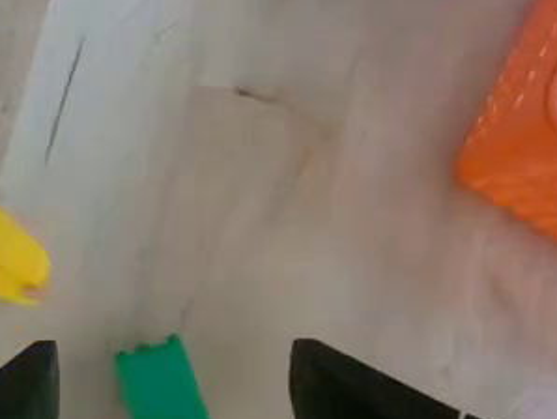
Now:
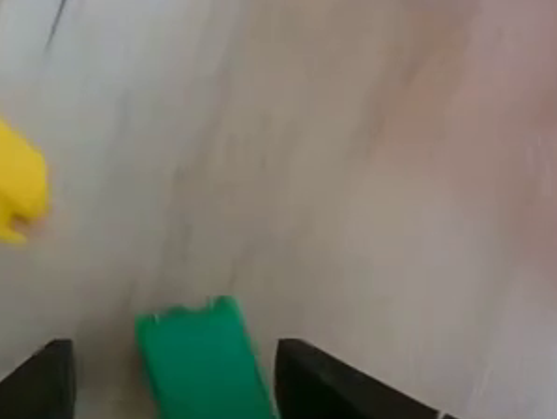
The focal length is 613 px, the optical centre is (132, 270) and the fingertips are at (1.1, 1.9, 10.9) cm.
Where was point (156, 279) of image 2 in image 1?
[127, 324]
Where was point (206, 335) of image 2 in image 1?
[162, 364]
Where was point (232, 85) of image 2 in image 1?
[174, 186]
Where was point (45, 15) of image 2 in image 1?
[41, 146]
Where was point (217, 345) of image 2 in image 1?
[170, 370]
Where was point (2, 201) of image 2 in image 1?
[18, 280]
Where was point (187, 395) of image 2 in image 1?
[151, 404]
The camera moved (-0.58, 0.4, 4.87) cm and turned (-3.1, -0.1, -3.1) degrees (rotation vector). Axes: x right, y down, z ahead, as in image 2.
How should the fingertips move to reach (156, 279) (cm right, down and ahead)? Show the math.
Same point in image 1: (127, 324)
Lens distortion: small
With the camera's turn undone = (127, 324) rotated by (3.1, 0.1, 3.1) degrees = (126, 290)
Parallax in x = 126 - 156 = -30 px
Pixels from centre = 126 - 132 = -6 px
Depth = (focal length · move right - pixels from centre · move ahead) / parallax = (613 · (-0.58) - (-6) · 4.87) / (-30) = (-355.54 - (-29.22)) / (-30) = -326.32 / (-30) = 10.9 cm
Right of the camera = (x - centre x) · depth / focal length = (156 - 132) · 10.9 / 613 = 0.4 cm
Down from the camera = (y - centre y) · depth / focal length = (279 - 270) · 10.9 / 613 = 0.2 cm
Offset = (right, down, depth) - fingertips = (0.4, 0.2, 10.9) - (1.1, 1.9, 10.9) = (-0.7, -1.7, 0.0) cm
Is that point where the fingertips would close? maybe
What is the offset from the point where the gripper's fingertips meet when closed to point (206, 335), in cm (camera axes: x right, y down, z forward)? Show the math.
Same point in image 1: (162, 364)
Lens distortion: small
With the camera's turn undone = (162, 364) rotated by (3.1, 0.1, 3.1) degrees = (159, 332)
Parallax in x = 159 - 206 = -47 px
Pixels from centre = 159 - 132 = 27 px
Depth = (focal length · move right - pixels from centre · move ahead) / parallax = (613 · (-0.58) - 27 · 4.87) / (-47) = (-355.54 - 131.49) / (-47) = -487.03 / (-47) = 10.4 cm
Right of the camera = (x - centre x) · depth / focal length = (206 - 132) · 10.4 / 613 = 1.3 cm
Down from the camera = (y - centre y) · depth / focal length = (335 - 270) · 10.4 / 613 = 1.1 cm
Offset = (right, down, depth) - fingertips = (1.3, 1.1, 10.4) - (1.1, 1.9, 10.9) = (0.2, -0.8, -0.5) cm
Is that point where the fingertips would close? yes
